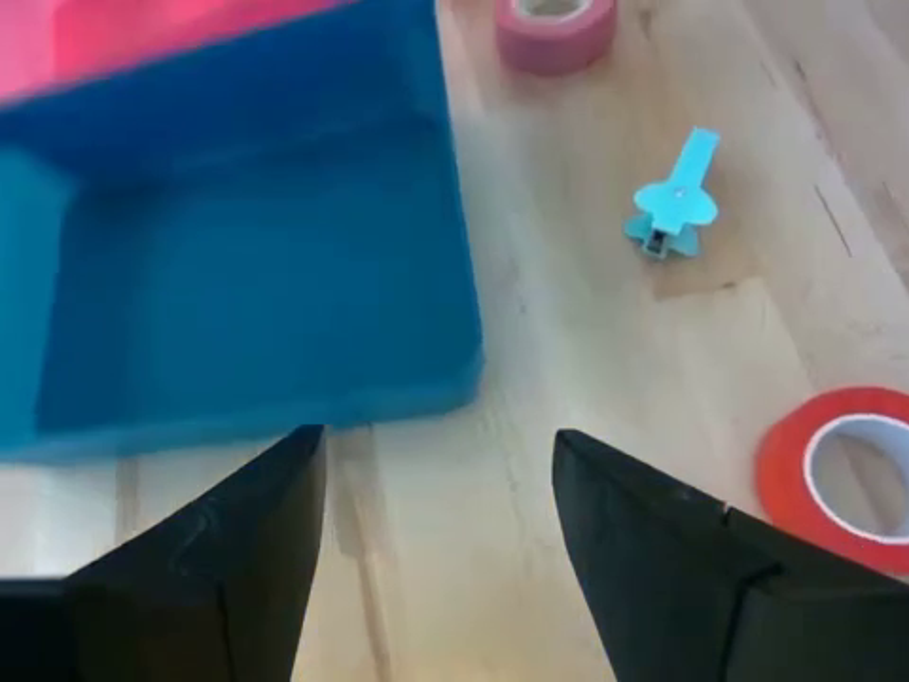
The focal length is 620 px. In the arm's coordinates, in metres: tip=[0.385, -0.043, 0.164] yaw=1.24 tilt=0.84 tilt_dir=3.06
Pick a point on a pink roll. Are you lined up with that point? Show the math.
Pink roll: at (553, 31)
Going straight down, the gripper lands at: (513, 561)
Gap right in the image ≈ 0.045 m
Gap up in the image ≈ 0.239 m
Image right, in the arm's axes = (cos(yaw), sin(yaw)) = (cos(1.24), sin(1.24)) = (0.325, 0.946)
Image up, in the arm's axes = (-sin(yaw), cos(yaw)) = (-0.946, 0.325)
Move = gap right * image right + gap up * image up = 0.045 * (0.325, 0.946) + 0.239 * (-0.946, 0.325) = (-0.211, 0.120) m
New position = tip + move = (0.385, -0.043) + (-0.211, 0.120) = (0.174, 0.077) m
Length of the move = sqrt((-0.211)^2 + 0.120^2) = 0.243 m
Lined up (within 0.02 m)? 0.243 >= 0.02, so no
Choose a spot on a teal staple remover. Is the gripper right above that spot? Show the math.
Teal staple remover: at (678, 207)
Going straight down, the gripper lands at: (513, 561)
Gap right in the image ≈ 0.082 m
Gap up in the image ≈ 0.131 m
Image right, in the arm's axes = (cos(yaw), sin(yaw)) = (cos(1.24), sin(1.24)) = (0.325, 0.946)
Image up, in the arm's axes = (-sin(yaw), cos(yaw)) = (-0.946, 0.325)
Move = gap right * image right + gap up * image up = 0.082 * (0.325, 0.946) + 0.131 * (-0.946, 0.325) = (-0.097, 0.120) m
New position = tip + move = (0.385, -0.043) + (-0.097, 0.120) = (0.288, 0.077) m
Length of the move = sqrt((-0.097)^2 + 0.120^2) = 0.154 m
Lined up (within 0.02 m)? 0.154 >= 0.02, so no
